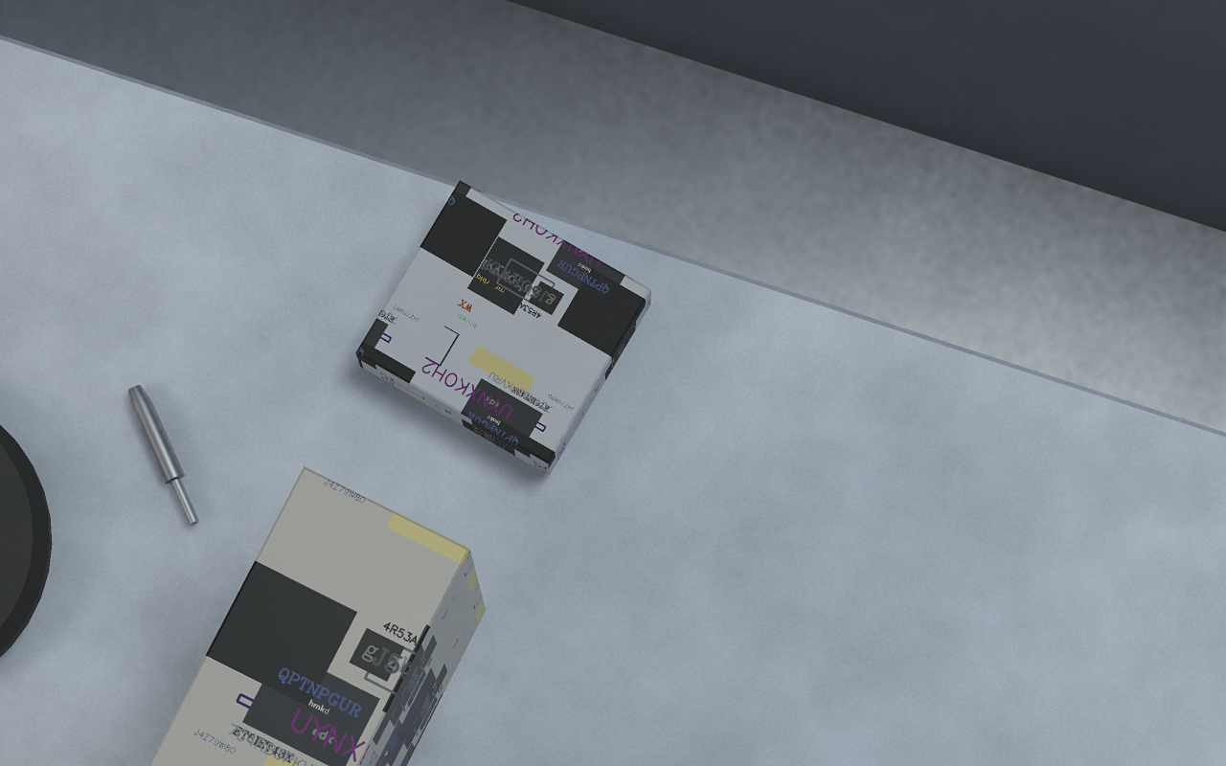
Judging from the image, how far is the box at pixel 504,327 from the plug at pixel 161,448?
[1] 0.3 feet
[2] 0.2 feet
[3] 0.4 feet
[3] 0.4 feet
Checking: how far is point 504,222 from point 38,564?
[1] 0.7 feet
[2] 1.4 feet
[1] 0.7 feet
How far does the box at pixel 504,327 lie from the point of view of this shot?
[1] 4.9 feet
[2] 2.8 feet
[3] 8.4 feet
[1] 4.9 feet
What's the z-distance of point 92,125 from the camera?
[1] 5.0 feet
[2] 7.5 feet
[1] 5.0 feet
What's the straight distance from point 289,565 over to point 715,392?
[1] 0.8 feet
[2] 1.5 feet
[1] 0.8 feet
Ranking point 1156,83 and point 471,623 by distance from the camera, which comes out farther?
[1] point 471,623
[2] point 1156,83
[2] point 1156,83
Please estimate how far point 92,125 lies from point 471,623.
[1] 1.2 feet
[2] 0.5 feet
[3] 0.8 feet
[3] 0.8 feet
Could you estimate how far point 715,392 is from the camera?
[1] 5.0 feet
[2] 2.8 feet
[1] 5.0 feet
